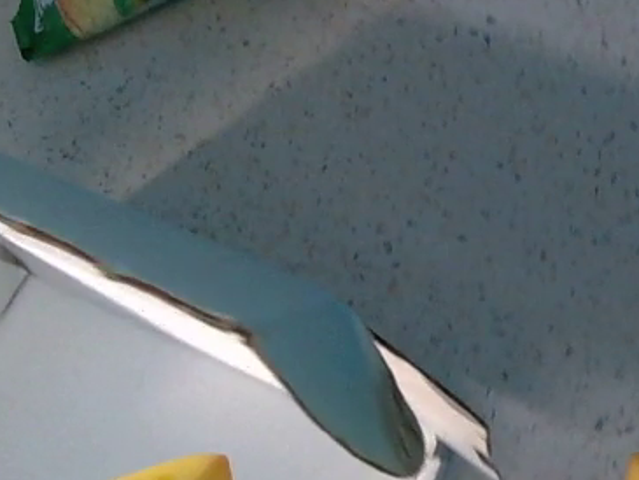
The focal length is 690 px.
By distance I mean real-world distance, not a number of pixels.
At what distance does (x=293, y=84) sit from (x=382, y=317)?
0.112m

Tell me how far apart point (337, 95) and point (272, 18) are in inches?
2.15

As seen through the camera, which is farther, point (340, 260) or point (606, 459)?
point (340, 260)

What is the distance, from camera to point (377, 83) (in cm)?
28.5

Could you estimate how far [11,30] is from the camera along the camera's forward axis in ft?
1.204

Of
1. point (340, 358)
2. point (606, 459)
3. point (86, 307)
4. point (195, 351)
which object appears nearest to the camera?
point (340, 358)

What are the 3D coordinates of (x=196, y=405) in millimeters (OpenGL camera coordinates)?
(-45, -62, -265)

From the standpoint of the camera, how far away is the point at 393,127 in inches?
10.87

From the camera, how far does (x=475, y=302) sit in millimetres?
242

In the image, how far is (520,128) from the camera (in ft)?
0.845

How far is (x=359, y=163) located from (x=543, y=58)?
0.278 ft

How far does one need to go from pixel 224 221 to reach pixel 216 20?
0.102 metres

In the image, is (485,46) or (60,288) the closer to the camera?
(485,46)

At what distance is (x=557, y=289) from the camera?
0.765 feet

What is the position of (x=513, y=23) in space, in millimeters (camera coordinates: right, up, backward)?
(80, 89, -273)

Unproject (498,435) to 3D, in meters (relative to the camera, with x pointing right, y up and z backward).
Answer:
(0.060, -0.066, -0.225)

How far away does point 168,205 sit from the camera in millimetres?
300

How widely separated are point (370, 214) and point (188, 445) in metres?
0.109

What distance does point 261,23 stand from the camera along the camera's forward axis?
12.44 inches

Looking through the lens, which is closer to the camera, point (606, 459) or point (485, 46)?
point (606, 459)

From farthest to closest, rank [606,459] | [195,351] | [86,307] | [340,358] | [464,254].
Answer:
[86,307] → [195,351] → [464,254] → [606,459] → [340,358]

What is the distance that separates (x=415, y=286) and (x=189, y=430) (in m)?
0.099

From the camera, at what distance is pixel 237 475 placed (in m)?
0.251
